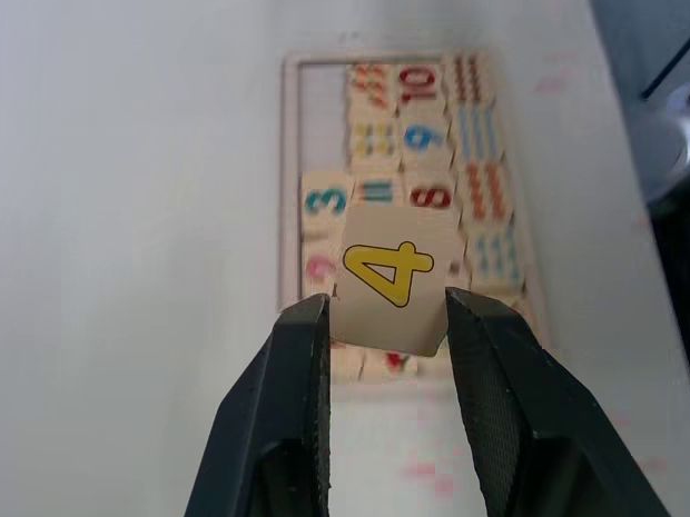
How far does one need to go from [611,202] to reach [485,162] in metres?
0.072

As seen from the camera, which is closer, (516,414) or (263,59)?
(516,414)

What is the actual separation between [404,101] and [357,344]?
189 mm

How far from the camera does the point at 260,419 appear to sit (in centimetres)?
6.1

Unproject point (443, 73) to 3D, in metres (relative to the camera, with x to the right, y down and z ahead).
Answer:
(0.058, -0.109, 0.258)

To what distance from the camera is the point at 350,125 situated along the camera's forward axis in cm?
24.9

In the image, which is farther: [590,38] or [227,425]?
[590,38]

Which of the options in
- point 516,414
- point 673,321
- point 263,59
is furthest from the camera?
point 263,59

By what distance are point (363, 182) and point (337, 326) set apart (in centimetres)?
14.7

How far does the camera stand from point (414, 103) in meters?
0.252

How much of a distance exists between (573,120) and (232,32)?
21.3cm

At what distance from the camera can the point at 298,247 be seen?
228mm

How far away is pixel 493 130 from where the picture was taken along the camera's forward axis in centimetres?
24.7

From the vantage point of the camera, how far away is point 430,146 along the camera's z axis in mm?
243

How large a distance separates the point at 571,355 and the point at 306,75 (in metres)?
0.212

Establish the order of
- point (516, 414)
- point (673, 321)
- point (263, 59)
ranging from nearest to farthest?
point (516, 414)
point (673, 321)
point (263, 59)

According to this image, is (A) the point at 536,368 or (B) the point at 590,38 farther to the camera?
(B) the point at 590,38

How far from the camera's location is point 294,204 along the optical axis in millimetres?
235

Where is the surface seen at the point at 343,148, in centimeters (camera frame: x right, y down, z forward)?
(-0.1, -6.1, 24.4)

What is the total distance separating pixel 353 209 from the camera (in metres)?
0.105

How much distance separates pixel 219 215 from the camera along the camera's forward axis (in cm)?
23.5

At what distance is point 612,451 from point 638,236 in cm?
21.8

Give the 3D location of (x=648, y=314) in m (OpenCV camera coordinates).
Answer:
(0.154, 0.028, 0.219)
